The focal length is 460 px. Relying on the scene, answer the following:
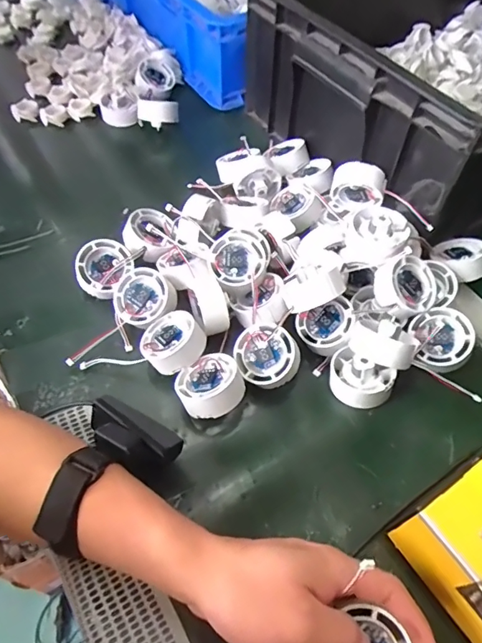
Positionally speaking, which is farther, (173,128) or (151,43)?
(151,43)

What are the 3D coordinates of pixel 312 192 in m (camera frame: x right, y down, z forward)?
(0.078, -0.140, 0.499)

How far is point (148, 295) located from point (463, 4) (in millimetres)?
699

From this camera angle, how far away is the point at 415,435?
0.392 metres

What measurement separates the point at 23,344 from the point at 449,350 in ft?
1.281

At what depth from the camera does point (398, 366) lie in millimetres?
383

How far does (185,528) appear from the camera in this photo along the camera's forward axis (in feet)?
0.898

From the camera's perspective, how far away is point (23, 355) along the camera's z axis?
429 millimetres

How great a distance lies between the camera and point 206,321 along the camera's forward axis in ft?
1.333

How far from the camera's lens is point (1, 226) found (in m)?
0.522

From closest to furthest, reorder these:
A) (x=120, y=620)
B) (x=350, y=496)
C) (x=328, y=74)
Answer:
1. (x=120, y=620)
2. (x=350, y=496)
3. (x=328, y=74)

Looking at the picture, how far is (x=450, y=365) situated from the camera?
400 millimetres

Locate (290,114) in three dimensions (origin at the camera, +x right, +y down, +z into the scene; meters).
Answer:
(0.061, -0.252, 0.561)

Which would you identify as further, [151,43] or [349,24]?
[151,43]

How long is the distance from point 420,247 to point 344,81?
0.179m

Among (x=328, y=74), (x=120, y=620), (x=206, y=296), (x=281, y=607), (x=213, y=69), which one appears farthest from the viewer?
(x=213, y=69)

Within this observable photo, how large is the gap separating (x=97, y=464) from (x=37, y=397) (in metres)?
0.137

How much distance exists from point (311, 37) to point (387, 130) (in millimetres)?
125

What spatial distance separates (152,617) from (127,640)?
20 millimetres

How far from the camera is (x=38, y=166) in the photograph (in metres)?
0.691

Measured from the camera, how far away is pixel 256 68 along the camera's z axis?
58.9 cm

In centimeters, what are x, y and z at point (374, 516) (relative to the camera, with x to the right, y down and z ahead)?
(10.2, 14.9, 35.0)

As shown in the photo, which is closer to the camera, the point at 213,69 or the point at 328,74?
the point at 328,74
